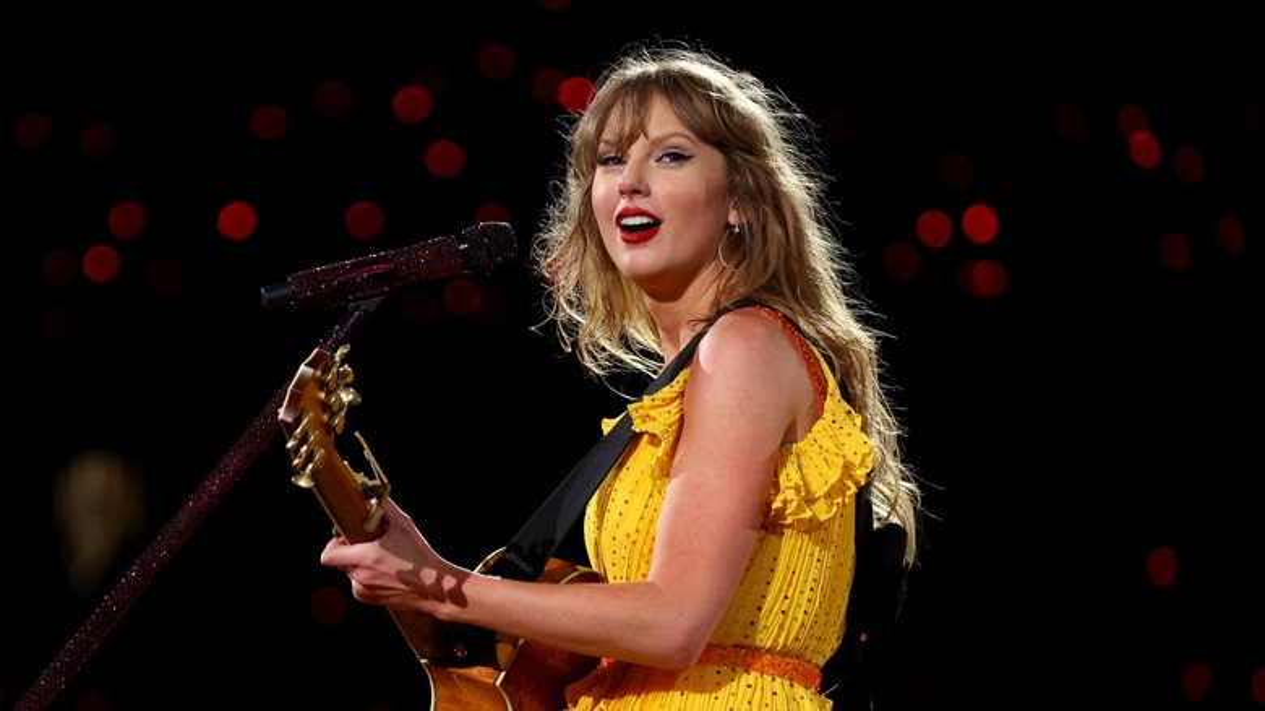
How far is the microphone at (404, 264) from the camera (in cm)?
1106.9
